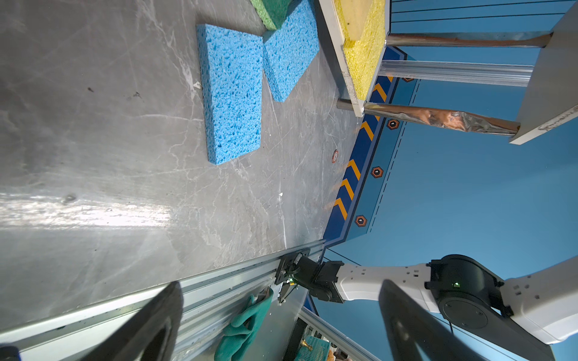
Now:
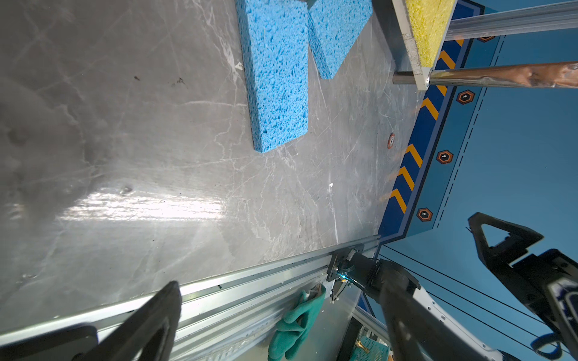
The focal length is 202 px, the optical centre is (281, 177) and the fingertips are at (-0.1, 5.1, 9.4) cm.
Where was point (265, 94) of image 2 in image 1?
[221, 112]
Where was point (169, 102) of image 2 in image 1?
[124, 114]
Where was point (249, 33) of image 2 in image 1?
[208, 59]
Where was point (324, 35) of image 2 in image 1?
[277, 66]
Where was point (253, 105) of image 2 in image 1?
[209, 121]
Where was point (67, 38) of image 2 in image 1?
[16, 47]
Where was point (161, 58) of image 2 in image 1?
[118, 73]
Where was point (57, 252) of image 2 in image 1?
out of view
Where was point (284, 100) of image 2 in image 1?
[239, 118]
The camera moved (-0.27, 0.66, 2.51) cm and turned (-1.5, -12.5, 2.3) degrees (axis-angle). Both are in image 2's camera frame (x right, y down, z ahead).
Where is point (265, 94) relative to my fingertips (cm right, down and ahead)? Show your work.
In image 1: (221, 112)
Lens distortion: small
Corrected for the turn = (221, 112) rotated by (1.5, 12.5, -2.3) degrees = (264, 110)
Shift in y = 110 − 94 = 16 px
Pixels from centre = 110 − 177 = -67 px
Depth = (focal length × move down − pixels from centre × move ahead) / shift = (202 × 0.66 − (-67) × 2.51) / 16 = (133.32 − (-168.17)) / 16 = 301.49 / 16 = 18.8 cm
Right of the camera ≈ -1.5 cm
Down from the camera ≈ -7.2 cm
From the fingertips = (right, down, depth) − fingertips = (-1.5, -7.2, 18.8) − (-0.1, 5.1, 9.4) = (-1.4, -12.3, 9.4) cm
Between the fingers? no
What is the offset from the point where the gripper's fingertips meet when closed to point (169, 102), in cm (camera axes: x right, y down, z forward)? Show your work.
In image 1: (124, 114)
Lens distortion: small
Corrected for the turn = (124, 114) rotated by (1.5, 12.5, -2.3) degrees = (182, 121)
Shift in y = 121 − 102 = 19 px
Pixels from centre = 121 − 177 = -56 px
Depth = (focal length × move down − pixels from centre × move ahead) / shift = (202 × 0.66 − (-56) × 2.51) / 19 = (133.32 − (-140.56)) / 19 = 273.88 / 19 = 14.4 cm
Right of the camera ≈ -7.9 cm
Down from the camera ≈ -5.0 cm
From the fingertips = (right, down, depth) − fingertips = (-7.9, -5.0, 14.4) − (-0.1, 5.1, 9.4) = (-7.8, -10.1, 5.0) cm
Between the fingers? no
